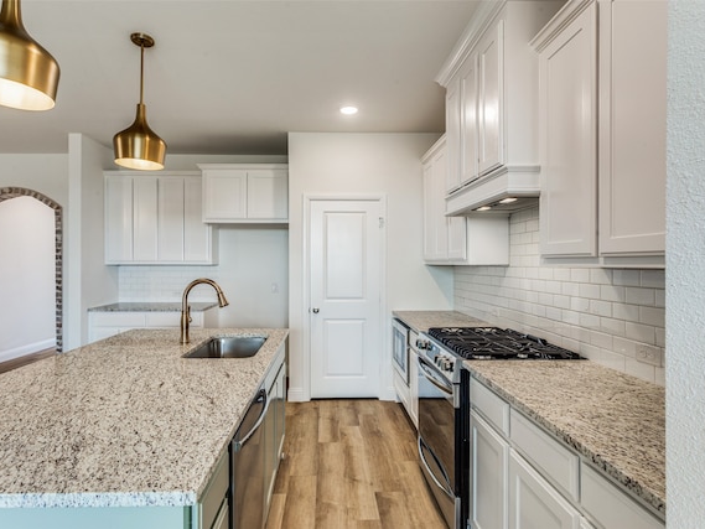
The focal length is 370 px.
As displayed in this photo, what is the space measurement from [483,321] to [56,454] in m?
2.80

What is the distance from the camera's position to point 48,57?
1188mm

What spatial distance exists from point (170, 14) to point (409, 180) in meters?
2.42

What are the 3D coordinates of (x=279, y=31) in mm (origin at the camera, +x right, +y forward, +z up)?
(-421, 2123, 1333)

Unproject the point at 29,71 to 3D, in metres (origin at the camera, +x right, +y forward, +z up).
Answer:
(-1.00, 1.12, 0.60)

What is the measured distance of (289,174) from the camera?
3.69 metres

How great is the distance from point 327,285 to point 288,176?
4.10 ft

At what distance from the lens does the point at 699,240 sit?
508 millimetres

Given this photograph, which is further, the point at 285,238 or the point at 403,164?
the point at 285,238

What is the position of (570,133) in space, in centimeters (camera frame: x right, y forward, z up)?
(83, 146, 50)

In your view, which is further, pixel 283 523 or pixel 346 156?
pixel 346 156

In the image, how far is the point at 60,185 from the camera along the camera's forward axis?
4.36 meters

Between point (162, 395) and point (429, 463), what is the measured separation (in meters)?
1.61

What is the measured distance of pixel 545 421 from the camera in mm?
1135

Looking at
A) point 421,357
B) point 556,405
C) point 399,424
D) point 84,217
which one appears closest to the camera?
point 556,405

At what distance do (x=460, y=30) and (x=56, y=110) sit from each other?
10.9ft

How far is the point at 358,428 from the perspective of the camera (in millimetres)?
3082

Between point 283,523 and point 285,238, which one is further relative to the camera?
point 285,238

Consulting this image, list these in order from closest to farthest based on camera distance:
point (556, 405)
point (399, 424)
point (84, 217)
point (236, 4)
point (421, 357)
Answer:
point (556, 405) < point (236, 4) < point (421, 357) < point (399, 424) < point (84, 217)

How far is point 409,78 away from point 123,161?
1.97 meters

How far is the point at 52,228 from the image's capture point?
231 inches

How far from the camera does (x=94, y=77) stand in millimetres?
2586

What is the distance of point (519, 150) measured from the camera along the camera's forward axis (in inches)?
68.7
